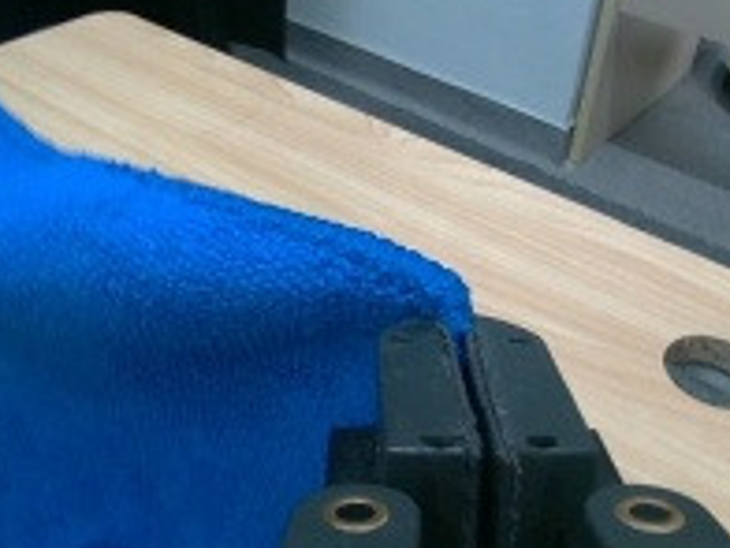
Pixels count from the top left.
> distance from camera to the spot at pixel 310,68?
194 centimeters.
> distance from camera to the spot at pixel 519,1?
157 centimeters.
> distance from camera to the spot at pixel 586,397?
36 centimeters.
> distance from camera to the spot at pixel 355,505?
7 centimeters.
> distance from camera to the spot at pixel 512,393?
9 centimeters.
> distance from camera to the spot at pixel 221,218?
12 centimeters.
